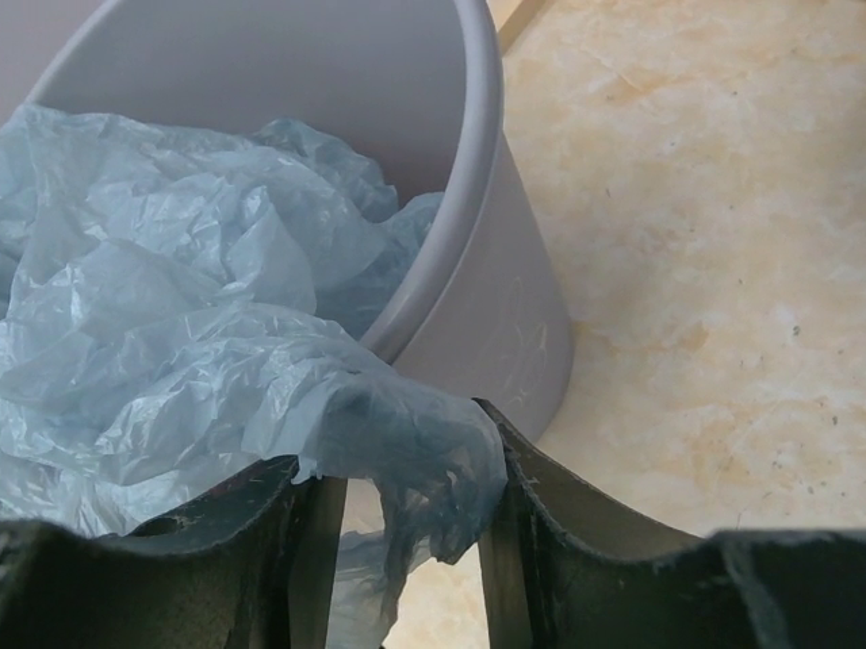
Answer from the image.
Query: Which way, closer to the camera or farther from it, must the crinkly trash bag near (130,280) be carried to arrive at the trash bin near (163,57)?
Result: Farther.
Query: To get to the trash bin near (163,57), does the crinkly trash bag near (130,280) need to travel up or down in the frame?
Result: Up.
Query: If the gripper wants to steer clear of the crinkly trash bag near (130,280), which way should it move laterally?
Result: Right.
